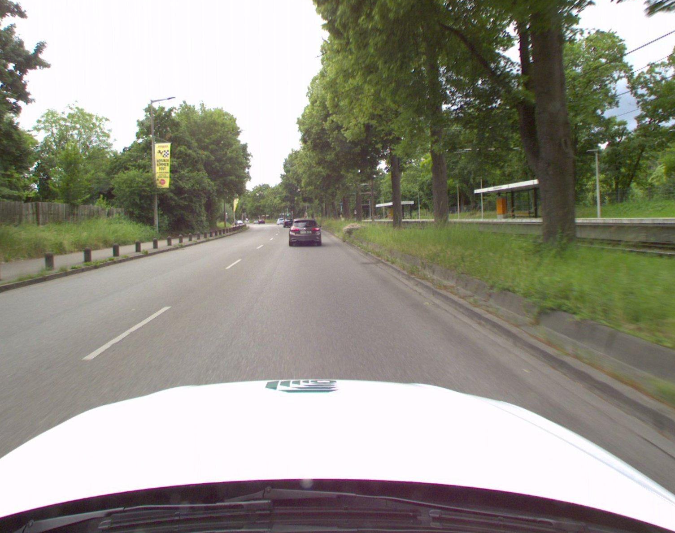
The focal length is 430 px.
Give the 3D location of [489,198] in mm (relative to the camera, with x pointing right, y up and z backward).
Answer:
(18084, 8356, -54331)

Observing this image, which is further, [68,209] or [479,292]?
[68,209]

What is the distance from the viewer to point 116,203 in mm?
32608

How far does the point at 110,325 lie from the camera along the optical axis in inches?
248

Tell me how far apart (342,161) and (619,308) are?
2241 cm

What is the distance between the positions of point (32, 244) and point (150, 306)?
45.8ft

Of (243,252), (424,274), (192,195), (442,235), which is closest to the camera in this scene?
(424,274)

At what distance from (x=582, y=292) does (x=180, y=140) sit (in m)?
40.0

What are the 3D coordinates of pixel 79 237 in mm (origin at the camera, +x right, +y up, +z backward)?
(-13344, 1413, -21157)

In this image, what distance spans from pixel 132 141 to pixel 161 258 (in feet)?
83.1

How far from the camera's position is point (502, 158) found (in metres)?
11.6

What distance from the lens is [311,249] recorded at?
70.0ft

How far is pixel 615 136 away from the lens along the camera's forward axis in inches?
1531

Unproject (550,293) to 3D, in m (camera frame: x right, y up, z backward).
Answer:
(2.61, -0.30, -5.81)

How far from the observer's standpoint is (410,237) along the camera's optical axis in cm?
1375

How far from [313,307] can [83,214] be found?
23.9 meters

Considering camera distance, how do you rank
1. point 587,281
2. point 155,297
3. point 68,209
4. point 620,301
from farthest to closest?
point 68,209
point 155,297
point 587,281
point 620,301

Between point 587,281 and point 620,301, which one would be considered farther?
point 587,281

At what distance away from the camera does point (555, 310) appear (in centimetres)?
555

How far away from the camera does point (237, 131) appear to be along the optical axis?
2276 inches

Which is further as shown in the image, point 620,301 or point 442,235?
point 442,235

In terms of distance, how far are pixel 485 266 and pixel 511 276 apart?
0.60 meters

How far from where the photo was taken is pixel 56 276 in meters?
12.4
